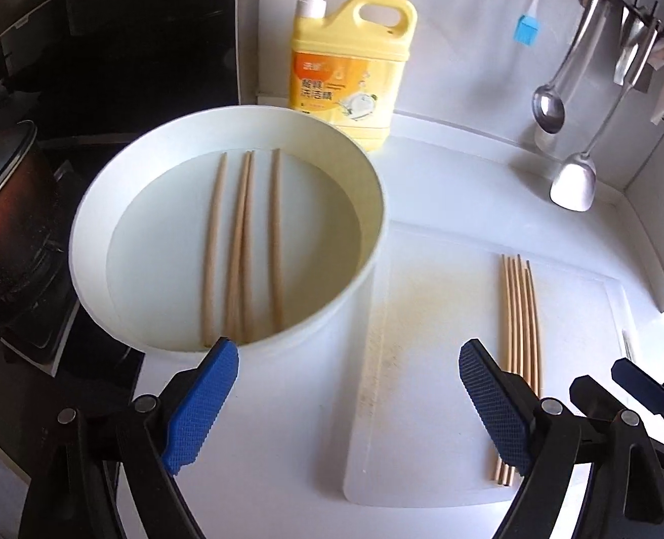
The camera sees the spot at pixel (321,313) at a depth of 18.6 centimeters.
